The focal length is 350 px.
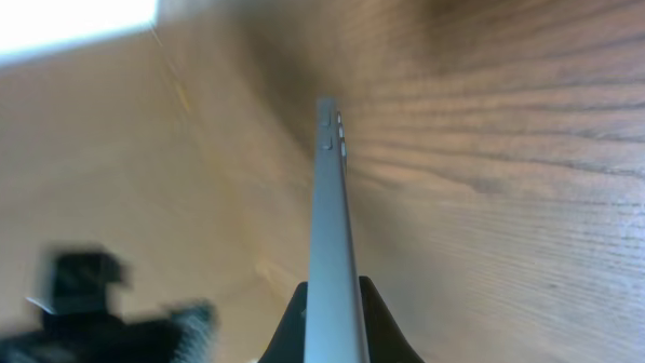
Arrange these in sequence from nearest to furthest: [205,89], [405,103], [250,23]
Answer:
[405,103], [250,23], [205,89]

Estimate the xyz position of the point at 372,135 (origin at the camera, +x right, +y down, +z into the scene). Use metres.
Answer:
(0.037, -0.034, 0.260)

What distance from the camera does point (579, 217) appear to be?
15.8 centimetres

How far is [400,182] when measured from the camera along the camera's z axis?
256mm

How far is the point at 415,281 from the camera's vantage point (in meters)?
0.30

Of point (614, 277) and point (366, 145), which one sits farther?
point (366, 145)

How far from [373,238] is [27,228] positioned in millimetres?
647

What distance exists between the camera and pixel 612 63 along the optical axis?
12.4cm

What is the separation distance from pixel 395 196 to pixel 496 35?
0.14 metres

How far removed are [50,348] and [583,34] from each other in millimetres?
335

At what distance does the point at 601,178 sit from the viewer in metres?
0.14

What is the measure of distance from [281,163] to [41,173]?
1.621 feet

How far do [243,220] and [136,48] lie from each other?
41.6cm

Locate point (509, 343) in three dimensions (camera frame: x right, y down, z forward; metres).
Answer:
(0.125, 0.108, 0.234)

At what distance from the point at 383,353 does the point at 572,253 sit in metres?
0.15

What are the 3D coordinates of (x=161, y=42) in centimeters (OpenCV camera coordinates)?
(-33.0, -28.5, 71.5)

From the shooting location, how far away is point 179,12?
1.723ft

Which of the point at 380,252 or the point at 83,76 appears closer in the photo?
the point at 380,252

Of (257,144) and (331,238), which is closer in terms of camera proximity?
(331,238)

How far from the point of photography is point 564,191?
15.8 centimetres

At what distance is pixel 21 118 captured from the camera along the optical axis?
612 millimetres

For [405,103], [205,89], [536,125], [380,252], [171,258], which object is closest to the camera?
[536,125]

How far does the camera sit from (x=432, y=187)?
231 mm
